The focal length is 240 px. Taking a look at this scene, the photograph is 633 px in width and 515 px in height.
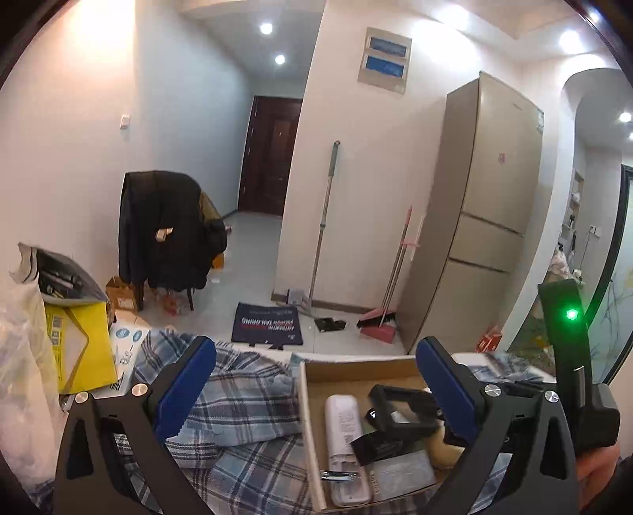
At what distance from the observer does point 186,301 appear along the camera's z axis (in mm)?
1509

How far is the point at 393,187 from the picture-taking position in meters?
1.465

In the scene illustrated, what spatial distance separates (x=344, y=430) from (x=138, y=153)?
6.954 feet

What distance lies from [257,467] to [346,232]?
1.499m

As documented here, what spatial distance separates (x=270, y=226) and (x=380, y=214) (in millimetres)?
2370

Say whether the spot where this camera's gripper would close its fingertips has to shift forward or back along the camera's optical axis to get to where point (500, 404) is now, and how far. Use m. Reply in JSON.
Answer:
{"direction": "back", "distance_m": 0.080}

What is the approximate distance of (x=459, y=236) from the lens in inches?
42.58

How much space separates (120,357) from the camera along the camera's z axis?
0.225 m

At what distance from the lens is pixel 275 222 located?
12.707 feet

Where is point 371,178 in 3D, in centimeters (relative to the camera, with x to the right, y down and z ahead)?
(35.3, -56.4, 145.4)

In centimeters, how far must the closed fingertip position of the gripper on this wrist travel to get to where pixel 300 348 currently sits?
133.7

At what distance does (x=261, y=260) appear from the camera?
244.9cm

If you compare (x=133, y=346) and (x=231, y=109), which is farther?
(x=231, y=109)

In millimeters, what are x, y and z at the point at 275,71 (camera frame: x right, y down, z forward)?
(-623, -2987, 2796)

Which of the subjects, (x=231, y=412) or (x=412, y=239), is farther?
(x=412, y=239)

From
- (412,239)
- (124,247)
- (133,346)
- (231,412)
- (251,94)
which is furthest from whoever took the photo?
(251,94)

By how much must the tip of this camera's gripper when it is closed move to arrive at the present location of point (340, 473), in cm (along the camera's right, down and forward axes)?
(2.3, 16.5, 4.2)

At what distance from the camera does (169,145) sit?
69.15 inches

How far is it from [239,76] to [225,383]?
3882mm

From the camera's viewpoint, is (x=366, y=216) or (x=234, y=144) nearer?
(x=366, y=216)

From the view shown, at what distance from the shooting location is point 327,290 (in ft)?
5.771

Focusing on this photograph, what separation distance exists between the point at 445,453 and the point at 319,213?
148.8 cm

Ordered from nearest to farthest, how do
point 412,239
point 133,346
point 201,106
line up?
point 133,346 → point 412,239 → point 201,106

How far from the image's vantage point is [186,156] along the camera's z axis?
2112 mm

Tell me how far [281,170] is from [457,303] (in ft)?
11.508

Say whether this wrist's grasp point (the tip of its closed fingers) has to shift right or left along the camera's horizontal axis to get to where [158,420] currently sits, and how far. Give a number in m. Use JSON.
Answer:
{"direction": "left", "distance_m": 0.050}

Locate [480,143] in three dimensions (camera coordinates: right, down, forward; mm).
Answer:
(810, -613, 884)
